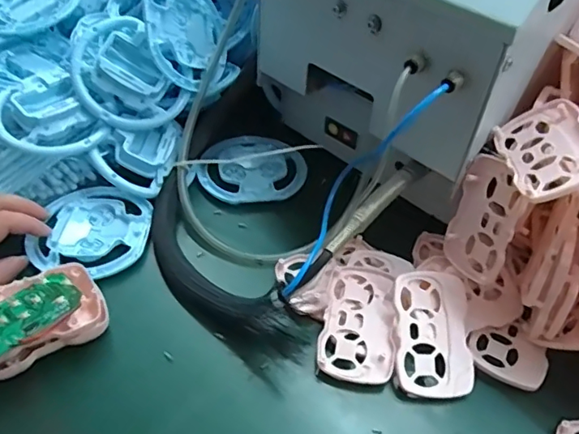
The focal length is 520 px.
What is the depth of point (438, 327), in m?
0.373
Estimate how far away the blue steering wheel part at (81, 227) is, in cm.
44.9
